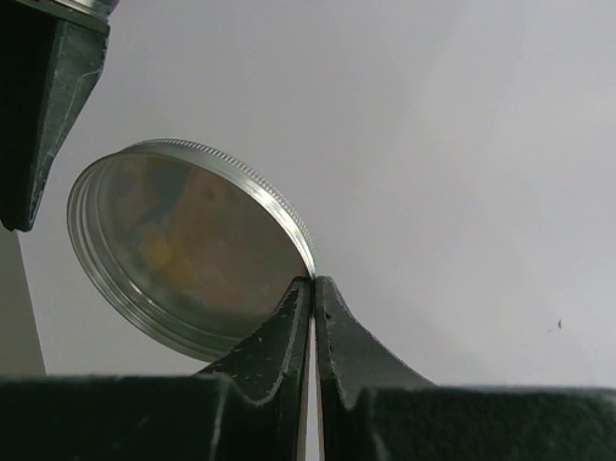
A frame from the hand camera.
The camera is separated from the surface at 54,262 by 60.0 cm.
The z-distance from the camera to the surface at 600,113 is 66.5 cm.
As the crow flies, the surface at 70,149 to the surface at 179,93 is 15.1 cm.
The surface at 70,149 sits 59.6 cm from the camera.
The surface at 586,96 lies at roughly 66.1 cm from the camera.
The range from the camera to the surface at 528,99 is 65.1 cm.
